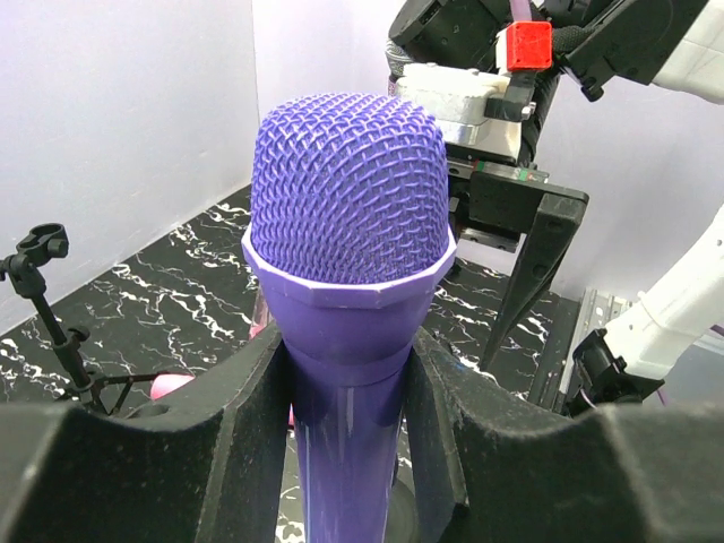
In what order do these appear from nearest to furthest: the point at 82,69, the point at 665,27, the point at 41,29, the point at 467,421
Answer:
1. the point at 467,421
2. the point at 665,27
3. the point at 41,29
4. the point at 82,69

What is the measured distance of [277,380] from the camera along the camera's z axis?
105 millimetres

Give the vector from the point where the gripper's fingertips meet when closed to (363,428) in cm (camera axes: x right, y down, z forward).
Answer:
(0.5, 2.3, -2.9)

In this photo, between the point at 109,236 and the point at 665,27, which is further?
the point at 109,236

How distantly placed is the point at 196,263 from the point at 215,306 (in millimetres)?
124

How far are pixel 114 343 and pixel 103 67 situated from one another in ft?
1.34

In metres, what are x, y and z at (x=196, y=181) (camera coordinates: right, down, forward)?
(-0.317, -0.188, 0.889)

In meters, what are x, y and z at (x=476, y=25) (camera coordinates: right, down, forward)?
(0.073, -0.147, 0.259)

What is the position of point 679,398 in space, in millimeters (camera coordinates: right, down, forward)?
(474, 180, 637)

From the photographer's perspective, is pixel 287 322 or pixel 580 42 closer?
pixel 287 322

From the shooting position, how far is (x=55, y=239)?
1.342 feet

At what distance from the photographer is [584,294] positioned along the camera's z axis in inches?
31.16

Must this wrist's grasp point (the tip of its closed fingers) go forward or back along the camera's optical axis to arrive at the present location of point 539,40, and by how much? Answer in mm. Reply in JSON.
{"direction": "forward", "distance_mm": 34}

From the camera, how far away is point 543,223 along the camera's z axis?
22.6cm

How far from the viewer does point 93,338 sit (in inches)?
25.80

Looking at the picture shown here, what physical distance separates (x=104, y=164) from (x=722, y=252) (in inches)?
32.00

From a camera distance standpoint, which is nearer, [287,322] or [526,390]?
[287,322]

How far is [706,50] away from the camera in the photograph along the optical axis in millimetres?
267

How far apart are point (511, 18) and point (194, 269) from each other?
26.13 inches

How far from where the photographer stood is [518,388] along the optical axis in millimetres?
631

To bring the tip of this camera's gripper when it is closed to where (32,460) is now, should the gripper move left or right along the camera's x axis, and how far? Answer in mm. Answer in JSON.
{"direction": "left", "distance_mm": 21}

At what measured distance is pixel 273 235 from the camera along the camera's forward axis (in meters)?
0.09

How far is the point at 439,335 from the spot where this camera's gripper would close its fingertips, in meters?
0.57

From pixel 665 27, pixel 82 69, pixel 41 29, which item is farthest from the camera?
pixel 82 69

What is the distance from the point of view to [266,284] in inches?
3.75

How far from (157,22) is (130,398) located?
576 mm

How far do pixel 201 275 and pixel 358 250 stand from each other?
0.74 metres
